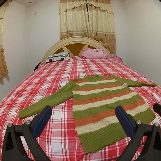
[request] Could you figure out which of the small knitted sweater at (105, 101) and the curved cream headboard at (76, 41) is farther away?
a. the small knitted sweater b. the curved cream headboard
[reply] b.
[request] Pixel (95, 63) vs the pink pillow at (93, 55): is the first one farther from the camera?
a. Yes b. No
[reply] b.
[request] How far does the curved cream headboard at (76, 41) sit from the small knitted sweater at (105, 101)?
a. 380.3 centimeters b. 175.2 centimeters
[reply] b.
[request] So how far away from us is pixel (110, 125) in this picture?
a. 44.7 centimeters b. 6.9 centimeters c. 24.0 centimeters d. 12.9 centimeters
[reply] c.
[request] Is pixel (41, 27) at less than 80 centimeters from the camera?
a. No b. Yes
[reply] a.
